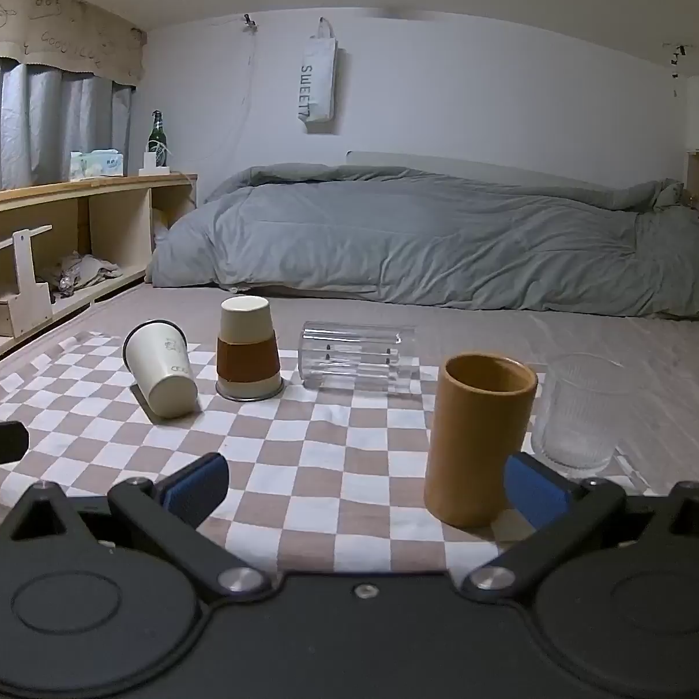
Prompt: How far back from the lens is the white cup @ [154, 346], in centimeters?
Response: The white cup @ [154, 346] sits about 43.3 cm away.

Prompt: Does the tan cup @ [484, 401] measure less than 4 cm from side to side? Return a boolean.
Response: false

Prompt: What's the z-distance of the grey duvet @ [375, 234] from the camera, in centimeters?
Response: I'd estimate 114.6 cm.

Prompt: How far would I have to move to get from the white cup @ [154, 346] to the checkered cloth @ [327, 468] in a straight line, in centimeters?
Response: They're about 23.8 cm apart.

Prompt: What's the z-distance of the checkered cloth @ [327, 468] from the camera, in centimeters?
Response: 36.7 cm, roughly.

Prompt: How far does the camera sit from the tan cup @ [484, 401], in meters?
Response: Depth: 0.264 m.

